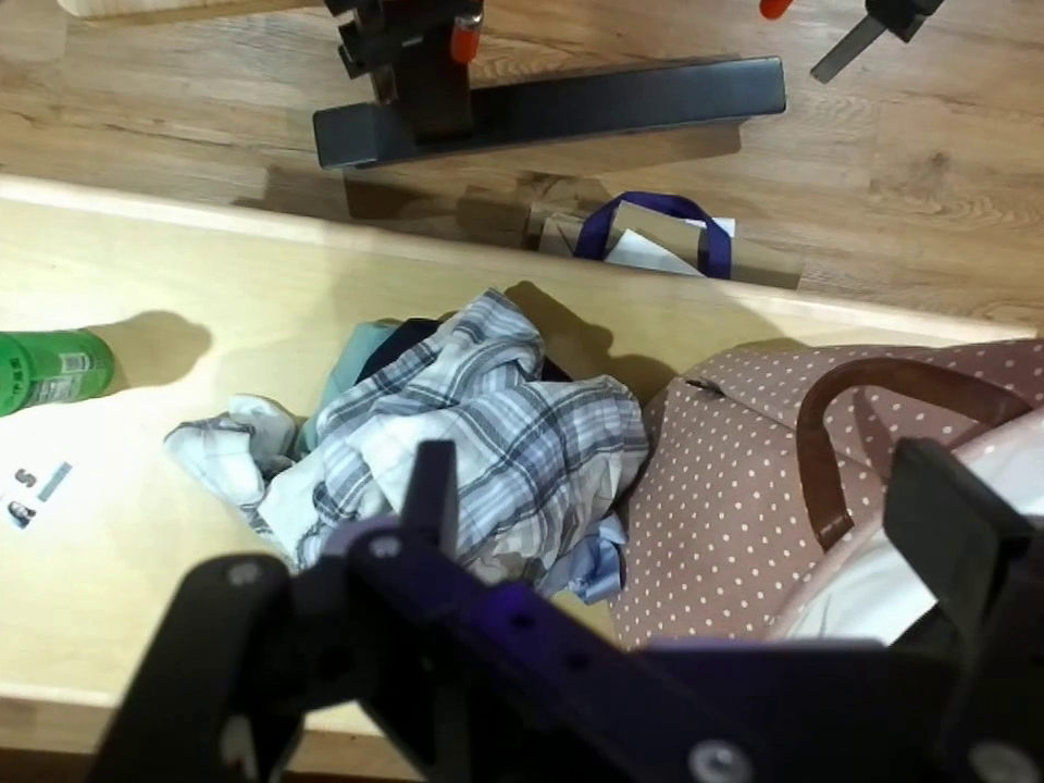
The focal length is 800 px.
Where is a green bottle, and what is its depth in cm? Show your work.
Pixel: (39, 370)
Edge pixels: (10, 331), (11, 413)
Span in pixels = √((11 − 10)² + (413 − 331)²) = 82 px
Real span ≈ 6.5 cm
Depth = focal length × real span / span in pixels = 800 × 6.5 / 82 = 63.4 cm
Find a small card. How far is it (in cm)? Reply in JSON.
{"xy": [26, 495], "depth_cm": 76.9}
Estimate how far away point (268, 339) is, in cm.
77.6
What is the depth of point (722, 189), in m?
1.249
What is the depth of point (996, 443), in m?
0.360
